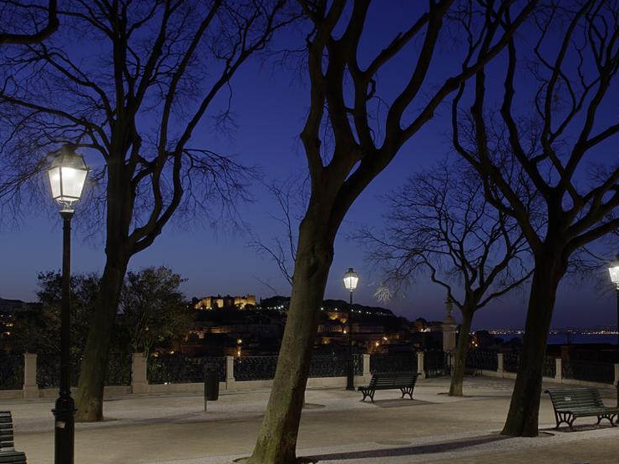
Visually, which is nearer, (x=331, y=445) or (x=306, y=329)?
(x=306, y=329)

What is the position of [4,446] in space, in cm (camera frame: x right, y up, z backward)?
(-377, -266, -1012)

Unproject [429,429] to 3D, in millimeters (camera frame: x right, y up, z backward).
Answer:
(2766, -4545, -18320)

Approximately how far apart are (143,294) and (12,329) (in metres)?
6.51

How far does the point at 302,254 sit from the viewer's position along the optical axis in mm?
12468

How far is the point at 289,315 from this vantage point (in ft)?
41.0

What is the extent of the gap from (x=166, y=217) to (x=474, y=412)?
10.1m

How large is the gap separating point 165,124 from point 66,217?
9.83 metres

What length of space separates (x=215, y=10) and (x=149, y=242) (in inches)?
244

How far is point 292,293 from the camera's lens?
1260 cm

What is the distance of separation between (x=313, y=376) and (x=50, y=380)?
36.9ft

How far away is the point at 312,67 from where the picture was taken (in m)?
12.5

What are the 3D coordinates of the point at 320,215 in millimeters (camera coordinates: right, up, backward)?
(170, 251, -12484)

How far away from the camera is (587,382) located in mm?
35716

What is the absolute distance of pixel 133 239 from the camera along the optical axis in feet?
67.8

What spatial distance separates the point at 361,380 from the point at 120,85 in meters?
18.8

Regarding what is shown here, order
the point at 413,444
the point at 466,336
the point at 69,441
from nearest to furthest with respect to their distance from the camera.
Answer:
the point at 69,441 < the point at 413,444 < the point at 466,336

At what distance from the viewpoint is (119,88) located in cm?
2050

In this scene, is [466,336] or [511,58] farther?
[466,336]

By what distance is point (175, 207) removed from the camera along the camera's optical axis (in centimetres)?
2152

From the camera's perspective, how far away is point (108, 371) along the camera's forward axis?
3001 centimetres

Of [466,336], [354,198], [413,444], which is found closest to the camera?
[354,198]
